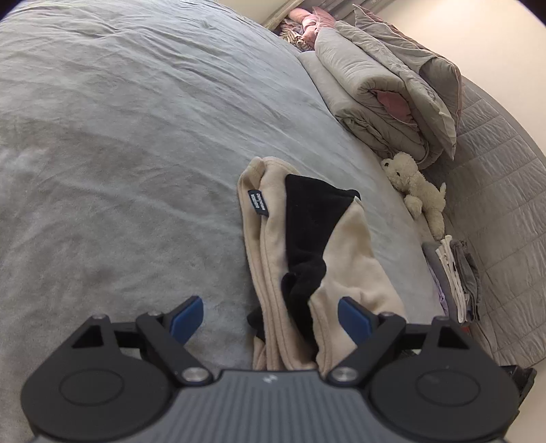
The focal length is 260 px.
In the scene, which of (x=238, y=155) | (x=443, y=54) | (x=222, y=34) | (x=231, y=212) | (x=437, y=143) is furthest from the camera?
(x=443, y=54)

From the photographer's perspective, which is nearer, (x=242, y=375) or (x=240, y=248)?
(x=242, y=375)

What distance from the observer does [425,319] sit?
0.426m

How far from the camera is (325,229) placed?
0.841 feet

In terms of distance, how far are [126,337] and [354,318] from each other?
0.104m

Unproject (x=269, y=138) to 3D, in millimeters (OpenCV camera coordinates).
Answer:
(0, -152, 361)

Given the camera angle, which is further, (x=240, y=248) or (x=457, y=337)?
(x=240, y=248)

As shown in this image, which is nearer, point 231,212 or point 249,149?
point 231,212

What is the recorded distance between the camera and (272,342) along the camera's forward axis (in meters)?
0.160

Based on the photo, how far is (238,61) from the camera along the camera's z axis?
0.471 m

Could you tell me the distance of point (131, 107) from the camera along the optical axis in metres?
0.213

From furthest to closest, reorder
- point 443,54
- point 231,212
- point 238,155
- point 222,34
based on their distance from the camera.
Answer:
1. point 443,54
2. point 222,34
3. point 238,155
4. point 231,212

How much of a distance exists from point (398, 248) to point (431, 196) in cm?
37.8

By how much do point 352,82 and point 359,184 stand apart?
0.381 metres

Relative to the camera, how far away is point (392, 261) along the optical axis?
17.33 inches

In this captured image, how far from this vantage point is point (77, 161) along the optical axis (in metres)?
0.152

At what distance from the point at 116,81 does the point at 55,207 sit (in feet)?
0.623

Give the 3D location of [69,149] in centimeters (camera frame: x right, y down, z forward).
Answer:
(-16.3, -7.4, 15.0)

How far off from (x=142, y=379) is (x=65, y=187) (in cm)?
15.7

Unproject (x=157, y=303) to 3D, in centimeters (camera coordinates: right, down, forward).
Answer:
(-7.2, 4.1, 15.0)

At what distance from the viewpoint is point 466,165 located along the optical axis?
0.789 meters

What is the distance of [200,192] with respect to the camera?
0.728ft

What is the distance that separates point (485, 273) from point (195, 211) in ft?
3.060
